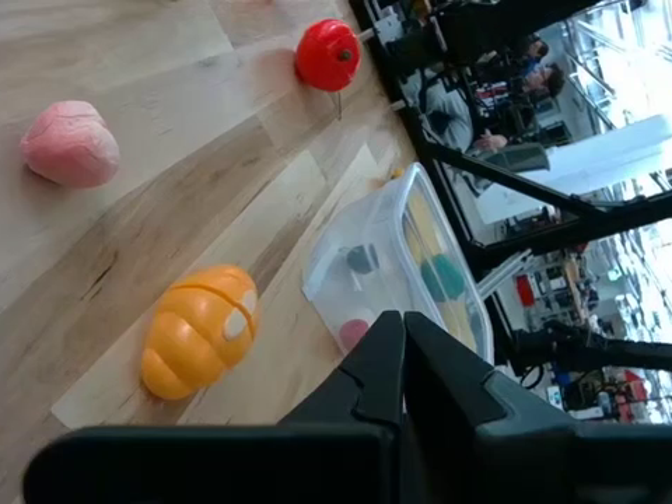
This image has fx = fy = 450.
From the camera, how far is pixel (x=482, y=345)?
roughly 37.9 centimeters
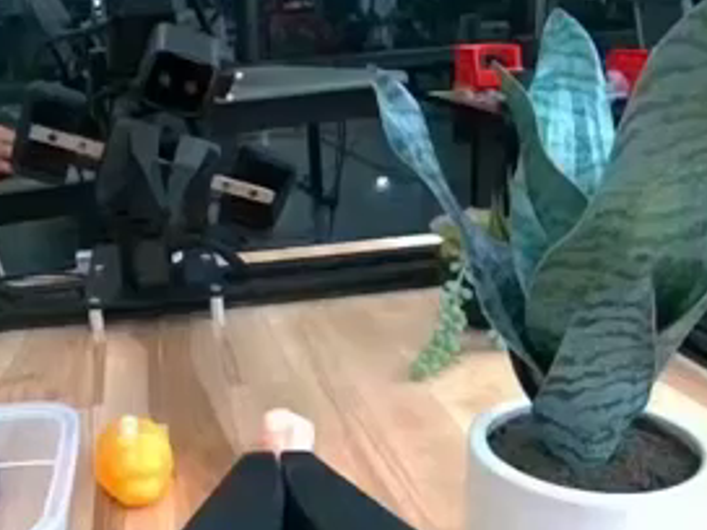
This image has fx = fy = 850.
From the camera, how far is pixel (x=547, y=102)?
roughly 37.6 centimeters
